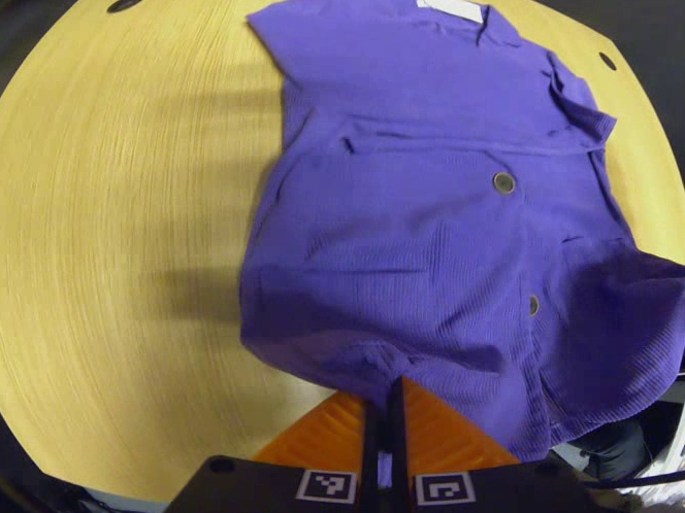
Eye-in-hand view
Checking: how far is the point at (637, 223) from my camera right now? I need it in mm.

About 331 mm.

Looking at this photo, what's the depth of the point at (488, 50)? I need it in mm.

About 317 mm.

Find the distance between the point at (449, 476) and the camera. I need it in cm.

About 6.4 cm.

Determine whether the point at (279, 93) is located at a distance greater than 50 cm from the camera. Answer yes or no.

No.

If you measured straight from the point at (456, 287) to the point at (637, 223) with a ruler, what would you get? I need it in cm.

About 34.5 cm.

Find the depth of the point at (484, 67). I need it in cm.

About 30.7 cm.

